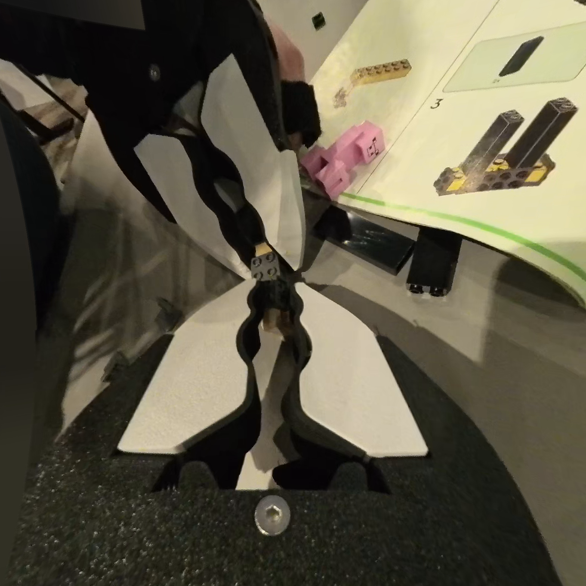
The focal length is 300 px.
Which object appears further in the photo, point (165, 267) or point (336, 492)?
point (165, 267)

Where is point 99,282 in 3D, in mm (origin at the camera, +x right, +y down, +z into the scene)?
(-158, -8, 236)

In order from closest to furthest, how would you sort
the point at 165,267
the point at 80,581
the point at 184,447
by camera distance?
1. the point at 80,581
2. the point at 184,447
3. the point at 165,267

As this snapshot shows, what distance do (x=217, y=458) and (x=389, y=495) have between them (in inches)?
1.48

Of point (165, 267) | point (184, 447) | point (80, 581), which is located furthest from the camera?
point (165, 267)

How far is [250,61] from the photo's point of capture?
0.121 meters

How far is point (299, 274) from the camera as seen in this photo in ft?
0.541

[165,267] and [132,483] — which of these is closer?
[132,483]

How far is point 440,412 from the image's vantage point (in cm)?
7.2

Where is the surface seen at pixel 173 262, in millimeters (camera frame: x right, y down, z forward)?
(-85, -21, 209)

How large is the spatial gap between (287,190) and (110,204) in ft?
0.695

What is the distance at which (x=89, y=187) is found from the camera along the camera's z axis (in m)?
0.295

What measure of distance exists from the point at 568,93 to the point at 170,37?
0.518 ft

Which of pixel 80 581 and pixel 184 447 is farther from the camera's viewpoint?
pixel 184 447

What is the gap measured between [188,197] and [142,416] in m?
0.115

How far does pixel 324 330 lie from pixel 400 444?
4.0 centimetres

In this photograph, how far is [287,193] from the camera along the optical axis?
0.451 feet

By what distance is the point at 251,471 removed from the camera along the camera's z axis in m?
0.138

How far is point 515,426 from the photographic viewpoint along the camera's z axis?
0.358 feet

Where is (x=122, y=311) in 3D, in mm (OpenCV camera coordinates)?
(-126, 14, 214)

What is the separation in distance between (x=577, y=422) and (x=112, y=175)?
35.7 cm

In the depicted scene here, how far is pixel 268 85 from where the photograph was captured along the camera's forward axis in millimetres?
122

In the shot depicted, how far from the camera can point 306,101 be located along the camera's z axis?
0.145m
